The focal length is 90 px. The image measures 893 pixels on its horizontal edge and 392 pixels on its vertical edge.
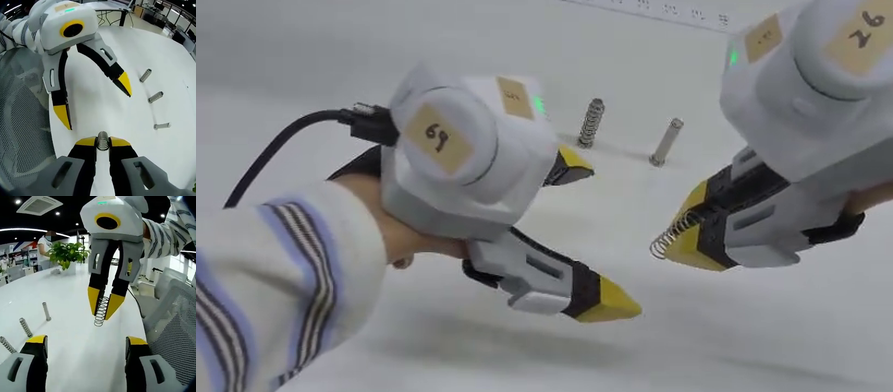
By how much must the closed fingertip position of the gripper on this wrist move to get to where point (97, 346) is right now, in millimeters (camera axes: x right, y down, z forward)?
(10, 49, 48)

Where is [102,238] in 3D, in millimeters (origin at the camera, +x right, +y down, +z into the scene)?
(9, -86, 113)

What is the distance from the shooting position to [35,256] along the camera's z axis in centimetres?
405.0

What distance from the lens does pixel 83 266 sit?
1.330m

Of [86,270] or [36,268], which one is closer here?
[86,270]

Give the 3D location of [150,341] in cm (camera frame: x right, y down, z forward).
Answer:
(16.1, 13.7, 19.1)

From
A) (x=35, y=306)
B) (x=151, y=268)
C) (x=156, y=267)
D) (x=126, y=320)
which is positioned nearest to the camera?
(x=126, y=320)

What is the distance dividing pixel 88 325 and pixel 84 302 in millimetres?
122

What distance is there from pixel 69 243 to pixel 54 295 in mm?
542

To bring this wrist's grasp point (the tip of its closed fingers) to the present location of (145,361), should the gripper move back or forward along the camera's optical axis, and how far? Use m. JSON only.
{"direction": "back", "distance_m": 0.062}

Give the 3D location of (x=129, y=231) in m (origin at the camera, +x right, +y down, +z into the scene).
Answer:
(0.039, -0.073, 0.076)

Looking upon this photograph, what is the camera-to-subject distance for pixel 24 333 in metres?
0.150

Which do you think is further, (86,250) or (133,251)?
(86,250)

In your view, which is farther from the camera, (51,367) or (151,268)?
(151,268)

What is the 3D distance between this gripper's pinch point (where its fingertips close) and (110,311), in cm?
4.9

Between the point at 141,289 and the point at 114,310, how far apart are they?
1248 millimetres

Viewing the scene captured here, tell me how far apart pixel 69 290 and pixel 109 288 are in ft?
0.725

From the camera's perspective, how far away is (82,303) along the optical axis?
0.318 meters

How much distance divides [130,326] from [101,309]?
13.6cm

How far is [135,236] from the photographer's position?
0.084 meters

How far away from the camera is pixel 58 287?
0.466 meters

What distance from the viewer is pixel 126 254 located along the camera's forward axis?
109mm

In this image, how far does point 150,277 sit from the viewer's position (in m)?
3.720

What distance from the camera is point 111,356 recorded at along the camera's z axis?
0.139m

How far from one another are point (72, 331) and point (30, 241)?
6.626 m

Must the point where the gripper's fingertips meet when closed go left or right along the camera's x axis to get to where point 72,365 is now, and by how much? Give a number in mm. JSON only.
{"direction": "left", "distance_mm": 35}

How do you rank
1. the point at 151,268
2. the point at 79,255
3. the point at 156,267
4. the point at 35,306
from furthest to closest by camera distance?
the point at 151,268, the point at 156,267, the point at 79,255, the point at 35,306
